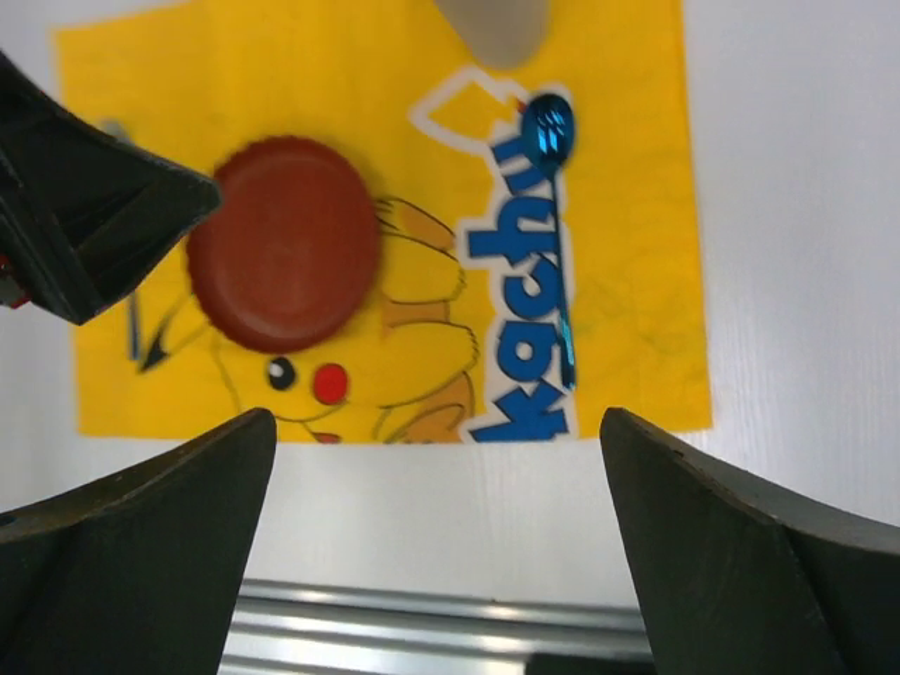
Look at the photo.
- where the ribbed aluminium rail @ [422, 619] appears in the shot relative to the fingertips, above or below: Below.
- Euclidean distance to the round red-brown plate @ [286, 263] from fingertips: 13 inches.
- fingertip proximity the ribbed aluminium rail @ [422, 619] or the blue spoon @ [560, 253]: The blue spoon.
